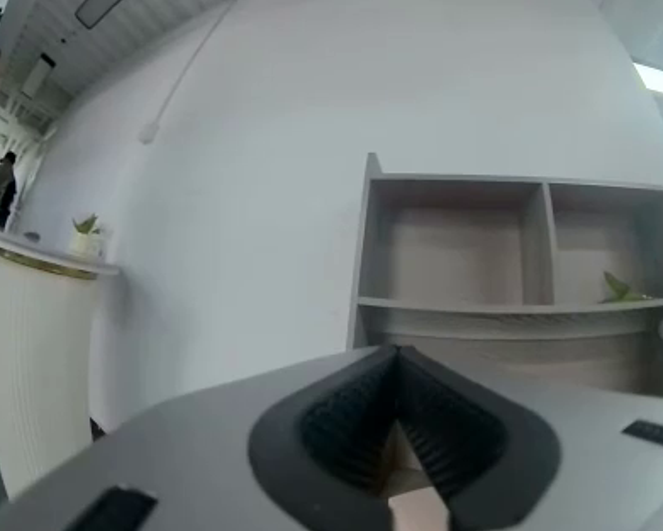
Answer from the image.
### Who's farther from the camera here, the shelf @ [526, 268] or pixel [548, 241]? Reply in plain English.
Comparing the shelf @ [526, 268] with pixel [548, 241], the object at greater depth is the shelf @ [526, 268].

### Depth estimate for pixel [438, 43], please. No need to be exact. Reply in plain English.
The depth at pixel [438, 43] is 58 centimetres.

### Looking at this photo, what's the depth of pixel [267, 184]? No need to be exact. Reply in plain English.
From the look of it, pixel [267, 184] is 69 centimetres from the camera.

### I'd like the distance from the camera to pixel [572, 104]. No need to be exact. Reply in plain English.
The estimated depth of pixel [572, 104] from the camera is 40 centimetres.

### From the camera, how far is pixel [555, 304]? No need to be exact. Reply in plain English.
From where the picture was taken, pixel [555, 304] is about 29 centimetres away.

